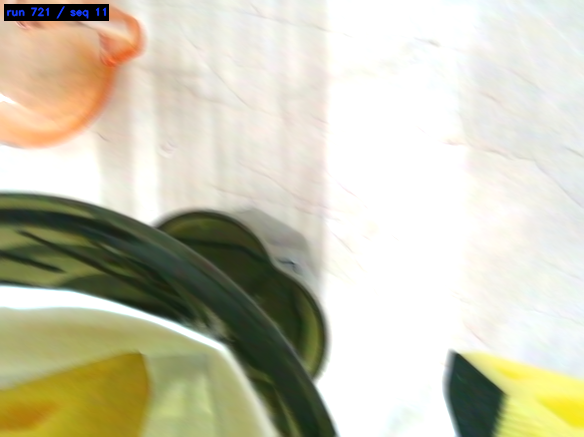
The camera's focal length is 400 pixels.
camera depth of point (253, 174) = 22.7 centimeters
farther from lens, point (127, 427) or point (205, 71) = point (205, 71)
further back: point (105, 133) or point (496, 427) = point (105, 133)
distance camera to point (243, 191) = 22.8 centimeters
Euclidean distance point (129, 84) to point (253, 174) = 8.9 centimeters
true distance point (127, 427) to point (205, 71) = 19.2 centimeters
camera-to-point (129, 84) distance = 22.9 centimeters
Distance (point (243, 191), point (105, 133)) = 8.9 centimeters
